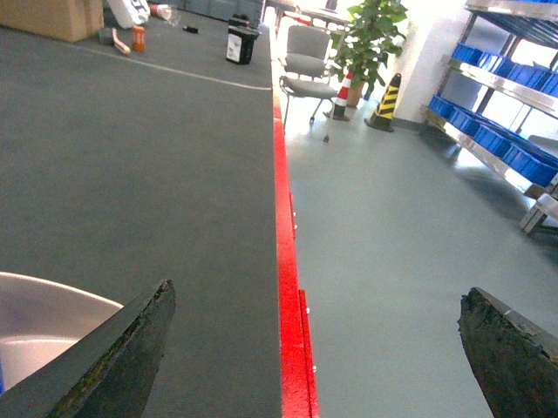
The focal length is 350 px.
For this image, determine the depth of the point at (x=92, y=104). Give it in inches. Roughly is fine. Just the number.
34

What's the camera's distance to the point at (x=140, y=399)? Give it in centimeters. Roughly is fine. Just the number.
8

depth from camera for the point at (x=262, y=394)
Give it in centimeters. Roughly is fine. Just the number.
35

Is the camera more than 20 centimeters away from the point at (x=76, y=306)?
Yes

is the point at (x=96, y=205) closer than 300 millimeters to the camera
No

